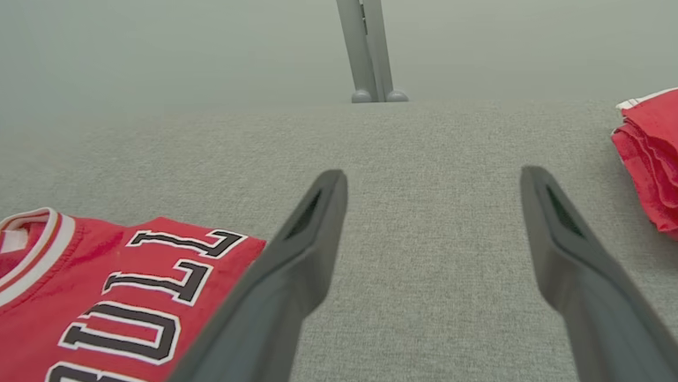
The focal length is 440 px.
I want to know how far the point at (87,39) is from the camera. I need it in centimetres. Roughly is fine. 91 cm
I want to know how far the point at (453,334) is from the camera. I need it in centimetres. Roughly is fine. 24 cm
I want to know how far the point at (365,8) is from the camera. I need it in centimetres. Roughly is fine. 71 cm
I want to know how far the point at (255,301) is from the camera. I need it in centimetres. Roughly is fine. 8 cm
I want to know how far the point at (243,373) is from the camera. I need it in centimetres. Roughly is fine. 7 cm
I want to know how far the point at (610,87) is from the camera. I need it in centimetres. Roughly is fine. 65 cm
